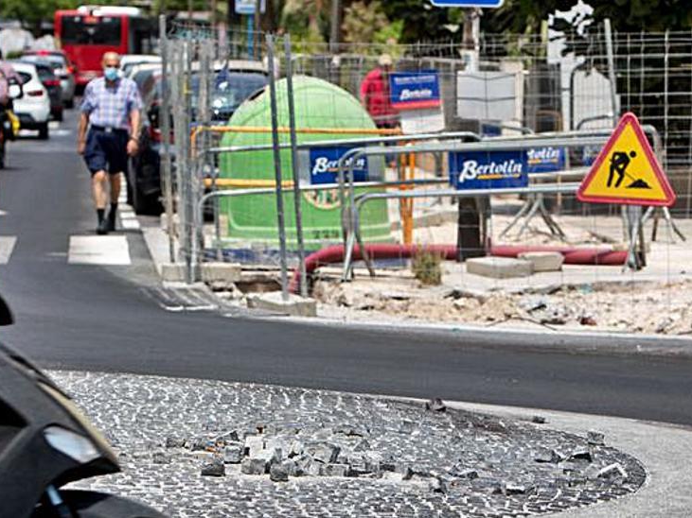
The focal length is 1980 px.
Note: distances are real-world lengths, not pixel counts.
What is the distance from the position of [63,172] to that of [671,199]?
1854 centimetres

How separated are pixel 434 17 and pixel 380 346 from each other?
47.1ft

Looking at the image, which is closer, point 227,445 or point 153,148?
point 227,445

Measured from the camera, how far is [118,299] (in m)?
14.0

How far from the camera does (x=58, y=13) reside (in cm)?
7716

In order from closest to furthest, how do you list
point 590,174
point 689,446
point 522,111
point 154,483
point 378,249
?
1. point 154,483
2. point 689,446
3. point 590,174
4. point 378,249
5. point 522,111

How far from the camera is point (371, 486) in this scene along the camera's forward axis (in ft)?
23.6

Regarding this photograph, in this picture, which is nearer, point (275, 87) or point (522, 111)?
point (275, 87)

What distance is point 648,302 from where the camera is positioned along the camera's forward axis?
14.1 meters

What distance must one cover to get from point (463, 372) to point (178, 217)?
621 centimetres

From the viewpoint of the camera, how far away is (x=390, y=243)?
17.3 metres

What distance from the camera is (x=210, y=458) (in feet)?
25.0

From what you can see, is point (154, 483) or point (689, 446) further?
point (689, 446)

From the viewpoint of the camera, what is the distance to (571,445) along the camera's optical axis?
8233 mm

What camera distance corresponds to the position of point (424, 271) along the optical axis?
15022 mm

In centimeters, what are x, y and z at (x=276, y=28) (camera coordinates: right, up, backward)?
(-207, 690, -5931)

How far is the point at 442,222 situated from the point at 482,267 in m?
5.47

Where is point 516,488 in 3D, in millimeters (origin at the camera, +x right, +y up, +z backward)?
(616, -830, -7208)

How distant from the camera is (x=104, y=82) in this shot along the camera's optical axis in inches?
766

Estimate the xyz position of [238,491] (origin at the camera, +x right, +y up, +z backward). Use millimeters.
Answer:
(-384, -826, -7045)

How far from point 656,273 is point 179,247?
406 cm

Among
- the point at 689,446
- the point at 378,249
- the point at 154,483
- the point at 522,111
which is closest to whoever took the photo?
the point at 154,483

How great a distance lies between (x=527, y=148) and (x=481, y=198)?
41.7 inches
